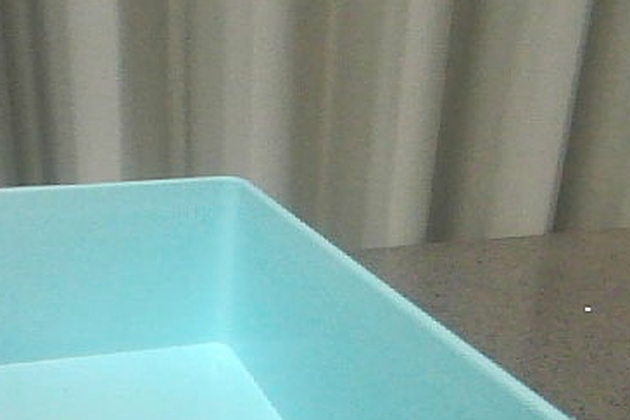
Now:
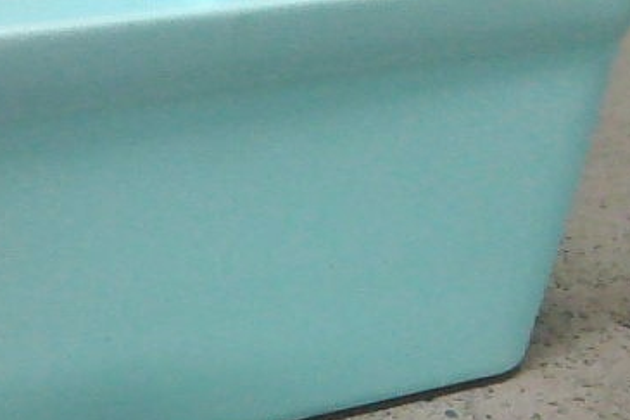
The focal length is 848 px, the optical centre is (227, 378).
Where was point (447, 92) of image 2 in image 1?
out of view
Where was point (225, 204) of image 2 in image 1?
out of view
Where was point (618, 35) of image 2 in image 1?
out of view
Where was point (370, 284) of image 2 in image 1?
out of view
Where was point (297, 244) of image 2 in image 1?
out of view
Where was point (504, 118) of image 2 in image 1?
out of view
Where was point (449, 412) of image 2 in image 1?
out of view
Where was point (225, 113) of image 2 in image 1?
out of view
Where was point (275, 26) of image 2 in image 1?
out of view
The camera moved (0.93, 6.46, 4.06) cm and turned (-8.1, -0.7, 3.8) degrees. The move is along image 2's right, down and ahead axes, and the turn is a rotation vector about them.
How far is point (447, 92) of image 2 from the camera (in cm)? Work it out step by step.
In image 1: out of view, so can't triangulate
Depth ≈ 16.8 cm
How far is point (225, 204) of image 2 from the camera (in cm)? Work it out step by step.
In image 1: out of view, so can't triangulate
Depth ≈ 16.7 cm
